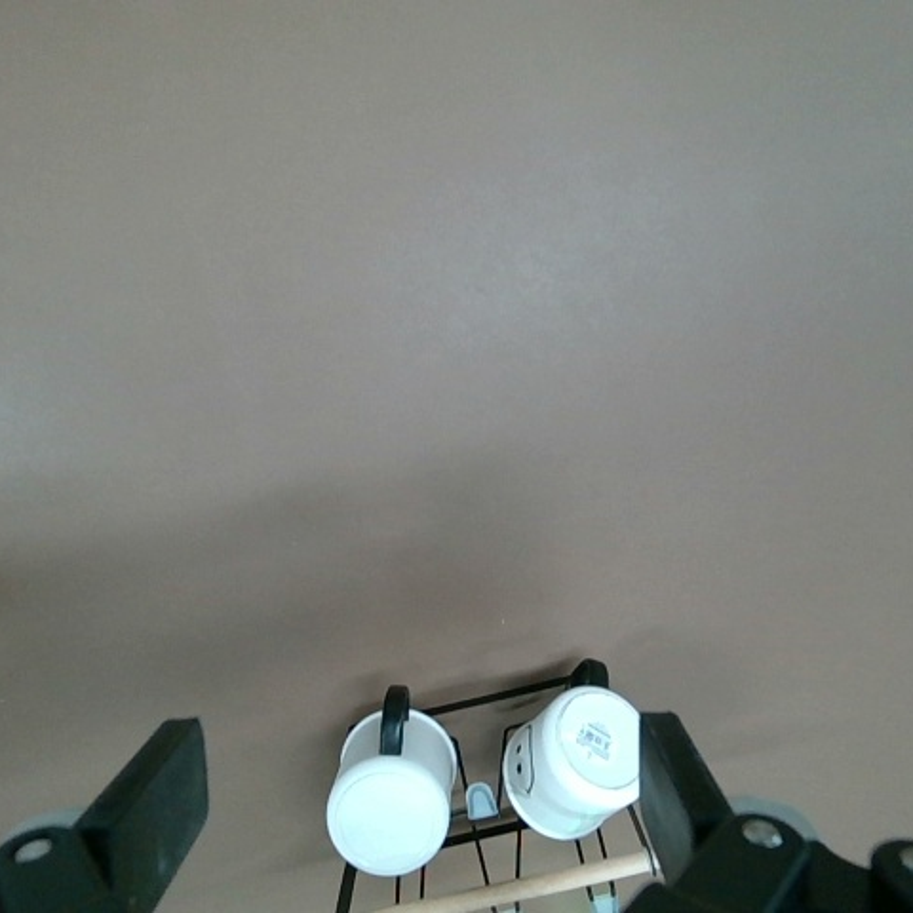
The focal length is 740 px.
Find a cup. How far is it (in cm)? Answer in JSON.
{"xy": [388, 799], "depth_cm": 51.4}
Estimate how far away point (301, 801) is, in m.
0.670
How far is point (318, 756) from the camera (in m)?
0.664
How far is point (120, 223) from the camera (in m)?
0.590
